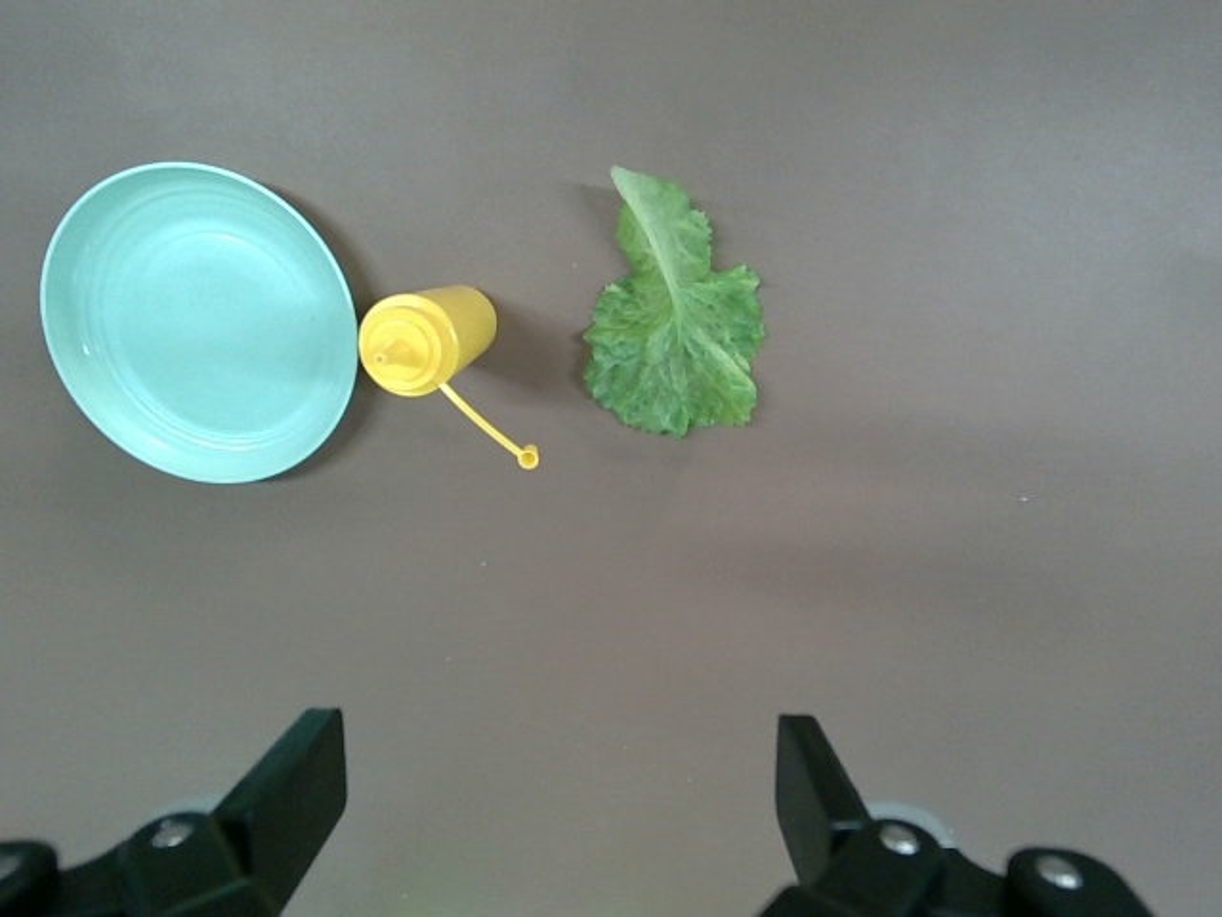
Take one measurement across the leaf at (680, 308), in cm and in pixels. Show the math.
Real size ≈ 14.2 cm
Edge pixels: (660, 433), (696, 210)
Size in the image = √((696 − 660)² + (433 − 210)²) = 226 px
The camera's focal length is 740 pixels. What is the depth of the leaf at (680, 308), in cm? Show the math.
Distance = focal length × real size / size in the image = 740 × 14.2 / 226 = 46.5 cm
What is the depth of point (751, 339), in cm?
48.1
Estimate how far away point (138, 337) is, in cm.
47.8
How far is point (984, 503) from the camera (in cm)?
51.1
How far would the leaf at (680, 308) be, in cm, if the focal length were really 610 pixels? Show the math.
Distance = focal length × real size / size in the image = 610 × 14.2 / 226 = 38.3 cm
